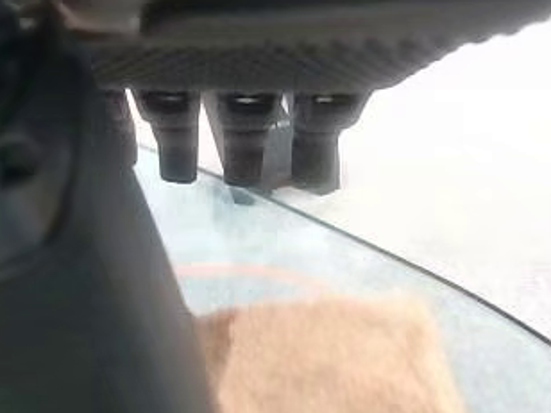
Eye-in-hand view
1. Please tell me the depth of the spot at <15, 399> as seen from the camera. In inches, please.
2.2 in
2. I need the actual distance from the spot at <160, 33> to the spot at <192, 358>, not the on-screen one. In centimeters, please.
4.3 cm
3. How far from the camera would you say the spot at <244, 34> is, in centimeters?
6.2 cm
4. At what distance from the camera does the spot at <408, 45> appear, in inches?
2.7 in
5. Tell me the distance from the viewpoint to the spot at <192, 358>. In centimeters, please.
7.4 cm
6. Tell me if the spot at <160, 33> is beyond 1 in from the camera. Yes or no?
Yes
